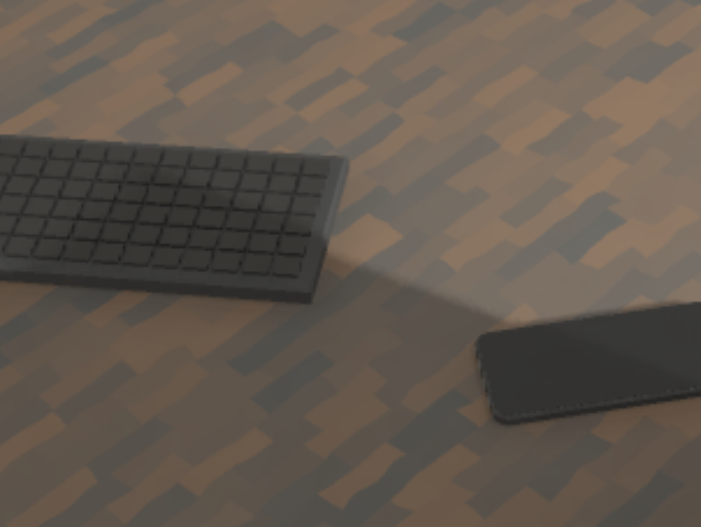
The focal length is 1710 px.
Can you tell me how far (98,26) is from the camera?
129.1 cm

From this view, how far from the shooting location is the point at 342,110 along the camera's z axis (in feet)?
3.928

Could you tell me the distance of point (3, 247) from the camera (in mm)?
1092

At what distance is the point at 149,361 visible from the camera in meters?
1.032

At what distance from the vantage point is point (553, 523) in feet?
3.018

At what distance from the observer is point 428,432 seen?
38.34 inches

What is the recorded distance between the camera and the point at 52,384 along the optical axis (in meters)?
1.024
